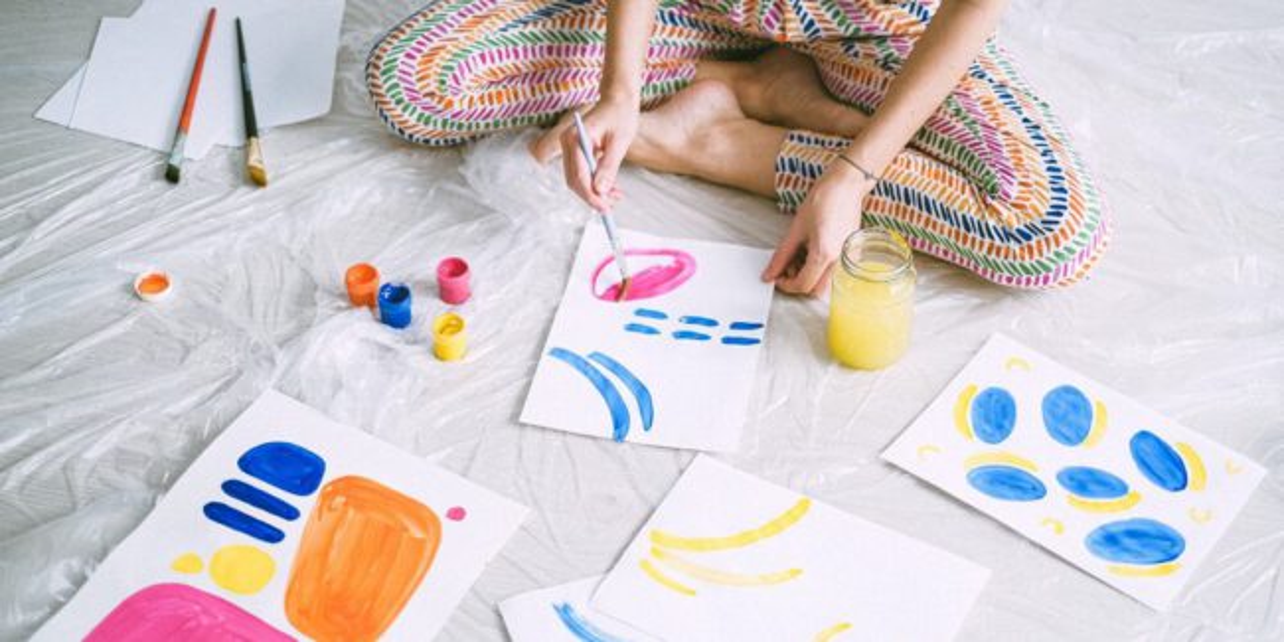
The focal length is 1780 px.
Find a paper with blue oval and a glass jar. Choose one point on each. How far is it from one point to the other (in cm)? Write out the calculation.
Paper with blue oval: at (1077, 469), depth ≈ 153.5 cm
Glass jar: at (872, 299), depth ≈ 155.9 cm
Gap across the image ≈ 22.7 cm
Depth gap = 155.9 - 153.5 = 2.4 cm
Total distance = √(gap across the image² + depth gap²) = √(22.7² + 2.4²) = 22.8 cm
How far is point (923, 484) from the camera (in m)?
1.536
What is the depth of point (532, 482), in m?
1.545
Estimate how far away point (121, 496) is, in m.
1.532
